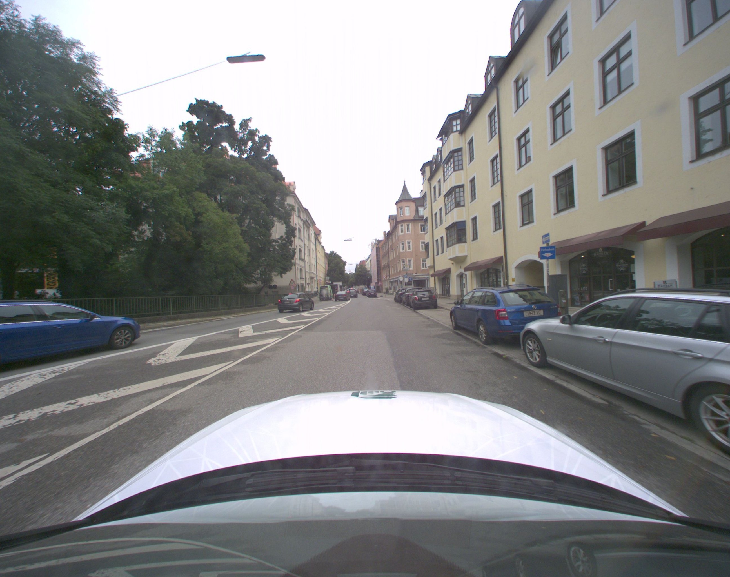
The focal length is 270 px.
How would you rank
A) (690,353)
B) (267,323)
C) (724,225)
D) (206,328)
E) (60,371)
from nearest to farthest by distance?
1. (690,353)
2. (60,371)
3. (724,225)
4. (206,328)
5. (267,323)

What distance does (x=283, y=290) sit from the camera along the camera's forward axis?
45.8 m

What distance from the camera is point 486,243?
20.5 meters

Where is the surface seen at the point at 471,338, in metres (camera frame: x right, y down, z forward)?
(3.07, 1.52, 8.24)

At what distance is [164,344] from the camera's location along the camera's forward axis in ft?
27.6

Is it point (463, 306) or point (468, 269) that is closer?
point (463, 306)

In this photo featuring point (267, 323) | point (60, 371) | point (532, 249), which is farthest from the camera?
point (532, 249)

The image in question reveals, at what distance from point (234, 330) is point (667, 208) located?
15796 mm

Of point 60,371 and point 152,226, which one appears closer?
point 60,371

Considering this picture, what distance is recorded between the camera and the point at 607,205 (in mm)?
10572

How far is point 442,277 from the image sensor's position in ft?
106

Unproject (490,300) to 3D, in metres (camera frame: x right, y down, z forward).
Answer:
(3.05, 0.35, 6.92)

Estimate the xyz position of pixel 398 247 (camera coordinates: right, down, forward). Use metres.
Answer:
(5.61, -7.57, 53.33)

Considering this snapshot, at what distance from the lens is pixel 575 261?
12.7 metres

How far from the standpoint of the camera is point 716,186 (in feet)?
24.1

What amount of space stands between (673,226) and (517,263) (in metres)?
9.00

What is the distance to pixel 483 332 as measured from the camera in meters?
7.21

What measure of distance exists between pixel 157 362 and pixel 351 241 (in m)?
41.3

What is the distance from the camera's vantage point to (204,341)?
8.91 m

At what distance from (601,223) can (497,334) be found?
8260 mm

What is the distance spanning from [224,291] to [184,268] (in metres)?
6.03

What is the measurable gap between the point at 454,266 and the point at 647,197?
1806cm

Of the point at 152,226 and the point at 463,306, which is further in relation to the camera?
the point at 152,226
